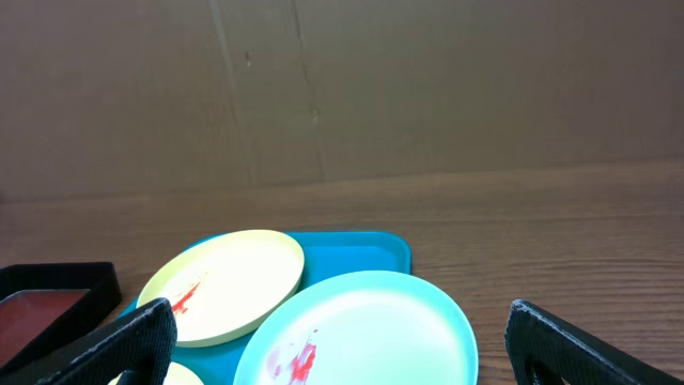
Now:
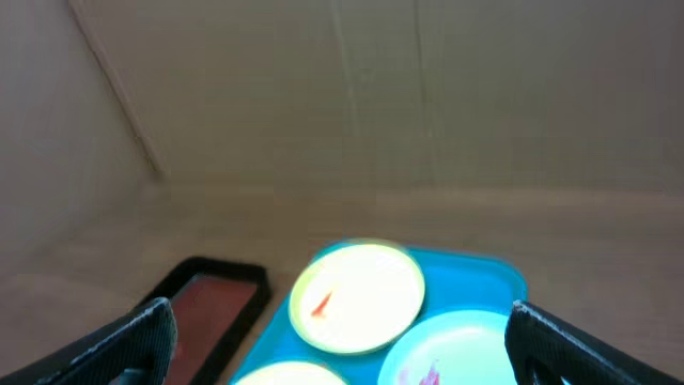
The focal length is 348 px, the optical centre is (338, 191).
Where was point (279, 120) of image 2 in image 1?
[151, 113]
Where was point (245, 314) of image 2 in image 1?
[70, 318]
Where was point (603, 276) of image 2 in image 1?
[480, 234]
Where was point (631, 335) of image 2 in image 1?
[506, 277]
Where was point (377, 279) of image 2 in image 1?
[254, 263]
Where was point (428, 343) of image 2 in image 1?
[304, 315]
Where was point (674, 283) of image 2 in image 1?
[537, 231]
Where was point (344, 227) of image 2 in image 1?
[223, 222]
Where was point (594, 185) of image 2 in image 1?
[468, 166]
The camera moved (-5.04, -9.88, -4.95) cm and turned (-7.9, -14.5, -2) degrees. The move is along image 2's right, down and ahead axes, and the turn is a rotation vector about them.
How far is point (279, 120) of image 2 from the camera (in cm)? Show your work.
Same point in image 1: (151, 113)
Lens distortion: small
With the camera's turn undone = (151, 113) rotated by (7.9, 14.5, 2) degrees = (251, 66)
Disparity in y = 66 - 120 = -54 px
Pixels from centre = 66 - 191 = -125 px
Depth = (focal length * move down - pixels from centre * move ahead) / disparity = (348 * (-9.88) - (-125) * (-4.95)) / (-54) = (-3438.24 - 618.75) / (-54) = -4056.99 / (-54) = 75.1 cm
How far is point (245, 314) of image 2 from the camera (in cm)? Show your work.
Same point in image 1: (70, 318)
Lens distortion: small
With the camera's turn undone = (70, 318) rotated by (7.9, 14.5, 2) degrees = (193, 246)
Disparity in y = 246 - 314 = -68 px
Pixels from centre = 246 - 191 = 55 px
Depth = (focal length * move down - pixels from centre * move ahead) / disparity = (348 * (-9.88) - 55 * (-4.95)) / (-68) = (-3438.24 - (-272.25)) / (-68) = -3165.99 / (-68) = 46.6 cm
